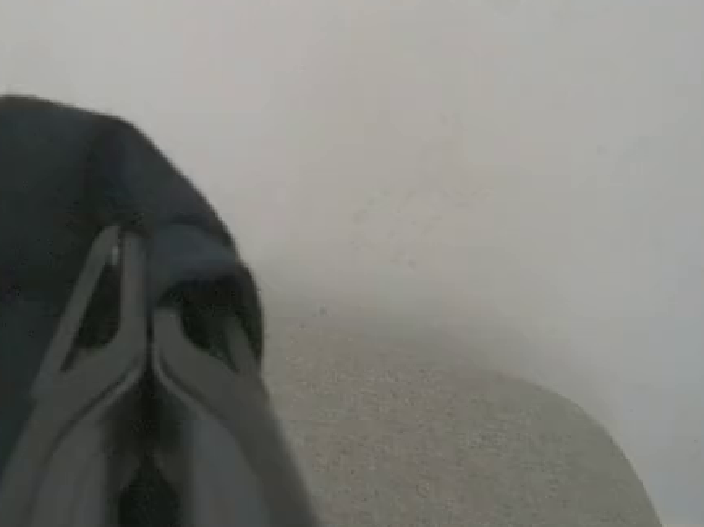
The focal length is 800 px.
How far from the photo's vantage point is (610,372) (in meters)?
0.674

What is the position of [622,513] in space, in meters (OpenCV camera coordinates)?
(0.143, 0.135, 0.511)

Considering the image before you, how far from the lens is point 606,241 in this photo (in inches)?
22.55

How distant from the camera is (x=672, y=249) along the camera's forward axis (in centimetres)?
57.6

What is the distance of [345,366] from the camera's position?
50.6 cm

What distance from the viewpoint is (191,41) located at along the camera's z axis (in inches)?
17.66

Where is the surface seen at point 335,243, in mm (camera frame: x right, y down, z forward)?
(-12, -14, 575)

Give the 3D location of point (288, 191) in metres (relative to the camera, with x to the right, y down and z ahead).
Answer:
(-0.042, -0.047, 0.538)

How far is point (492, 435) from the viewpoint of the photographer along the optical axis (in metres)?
0.507

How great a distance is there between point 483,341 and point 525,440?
0.464 feet

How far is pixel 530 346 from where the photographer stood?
0.653 m

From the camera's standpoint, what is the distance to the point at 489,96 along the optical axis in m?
0.483

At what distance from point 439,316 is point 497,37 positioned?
238mm

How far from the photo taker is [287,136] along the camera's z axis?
1.651 feet
